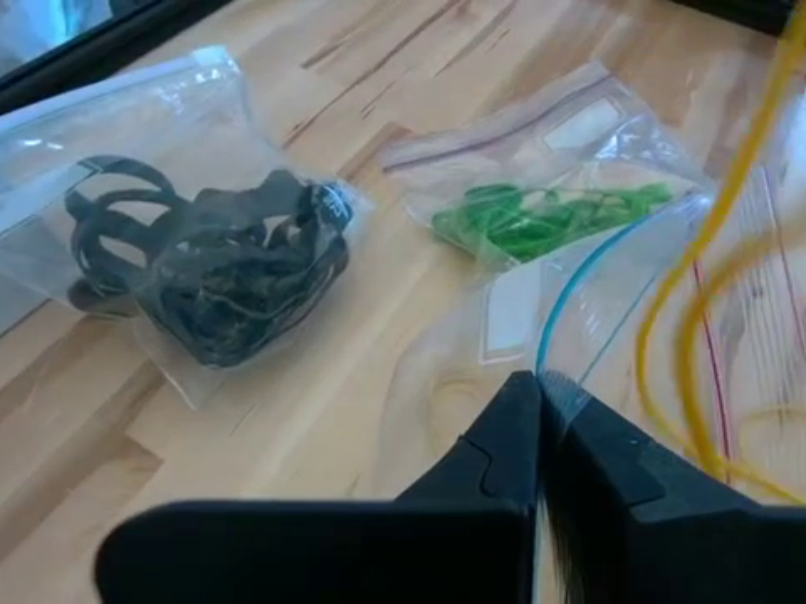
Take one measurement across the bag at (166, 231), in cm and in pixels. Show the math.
Physical size ≈ 15.0 cm
Endpoints: (44, 101), (275, 346)
Apparent size = sqrt((275 - 44)^2 + (346 - 101)^2) = 337 px
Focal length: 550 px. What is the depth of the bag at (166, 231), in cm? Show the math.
Depth = focal length * physical size / apparent size = 550 * 15.0 / 337 = 24.5 cm
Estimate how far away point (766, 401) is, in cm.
27.4
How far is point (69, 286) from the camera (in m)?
0.224
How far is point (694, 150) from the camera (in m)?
0.377
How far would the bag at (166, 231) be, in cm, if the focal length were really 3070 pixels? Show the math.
Depth = focal length * physical size / apparent size = 3070 * 15.0 / 337 = 136.6 cm
